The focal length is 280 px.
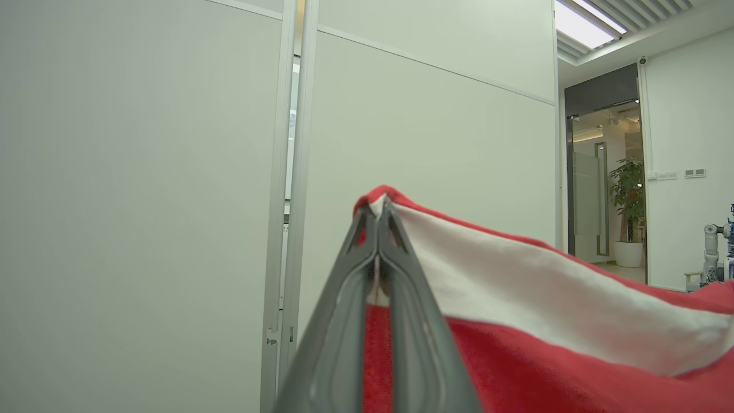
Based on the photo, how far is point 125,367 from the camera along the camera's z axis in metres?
0.517

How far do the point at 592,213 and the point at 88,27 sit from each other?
14.156ft

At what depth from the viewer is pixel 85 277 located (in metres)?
0.501

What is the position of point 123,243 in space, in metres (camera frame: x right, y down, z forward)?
(-0.476, 0.093, 0.529)

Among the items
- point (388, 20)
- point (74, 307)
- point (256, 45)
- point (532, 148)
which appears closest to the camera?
point (74, 307)

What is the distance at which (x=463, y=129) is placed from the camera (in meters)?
0.874

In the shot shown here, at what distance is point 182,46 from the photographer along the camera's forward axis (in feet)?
1.877

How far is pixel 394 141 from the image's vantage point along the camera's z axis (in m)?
0.782

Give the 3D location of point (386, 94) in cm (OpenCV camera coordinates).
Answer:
(5.3, -28.3, 77.5)

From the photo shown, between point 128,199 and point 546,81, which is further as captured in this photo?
point 546,81

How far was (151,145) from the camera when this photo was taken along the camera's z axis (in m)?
0.548

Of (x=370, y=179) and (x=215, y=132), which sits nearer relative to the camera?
(x=215, y=132)

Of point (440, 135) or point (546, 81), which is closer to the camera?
point (440, 135)

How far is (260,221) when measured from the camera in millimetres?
633

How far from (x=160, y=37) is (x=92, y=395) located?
0.717m

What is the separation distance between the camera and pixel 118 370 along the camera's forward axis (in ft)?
1.680

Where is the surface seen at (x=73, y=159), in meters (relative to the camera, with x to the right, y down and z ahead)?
(-0.547, -0.069, 0.494)

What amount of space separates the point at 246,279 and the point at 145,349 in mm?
228

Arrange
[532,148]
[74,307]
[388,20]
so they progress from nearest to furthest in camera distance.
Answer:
[74,307] → [388,20] → [532,148]

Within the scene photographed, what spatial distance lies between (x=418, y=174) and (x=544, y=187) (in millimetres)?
520

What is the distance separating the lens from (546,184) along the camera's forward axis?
3.281 ft

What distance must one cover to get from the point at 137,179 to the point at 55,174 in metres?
0.132

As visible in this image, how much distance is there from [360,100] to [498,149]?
487 mm
